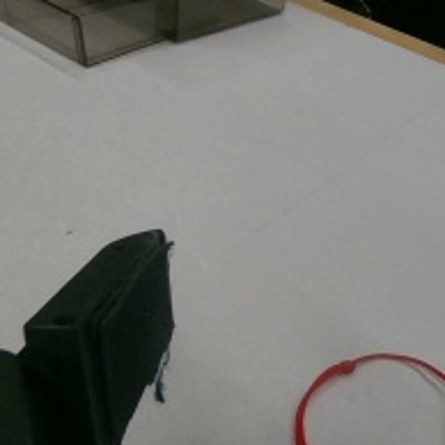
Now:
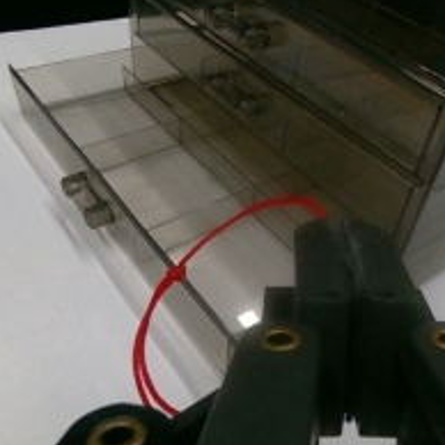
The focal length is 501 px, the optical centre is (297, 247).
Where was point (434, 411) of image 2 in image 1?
on the gripper
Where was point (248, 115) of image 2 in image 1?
out of view
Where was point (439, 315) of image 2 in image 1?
[219, 45]
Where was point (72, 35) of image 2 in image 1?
out of view
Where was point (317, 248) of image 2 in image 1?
on the gripper
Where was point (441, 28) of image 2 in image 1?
out of view
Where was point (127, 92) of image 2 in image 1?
out of view
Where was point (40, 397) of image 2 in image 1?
out of view
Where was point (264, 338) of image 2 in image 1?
on the gripper
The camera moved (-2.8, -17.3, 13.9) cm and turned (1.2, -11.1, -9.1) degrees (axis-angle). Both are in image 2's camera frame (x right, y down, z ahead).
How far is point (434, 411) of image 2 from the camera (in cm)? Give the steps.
In image 1: it moves with the camera, so can't triangulate
Depth ≈ 6.4 cm
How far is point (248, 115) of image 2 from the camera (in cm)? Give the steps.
In image 1: out of view, so can't triangulate
Depth ≈ 24.3 cm
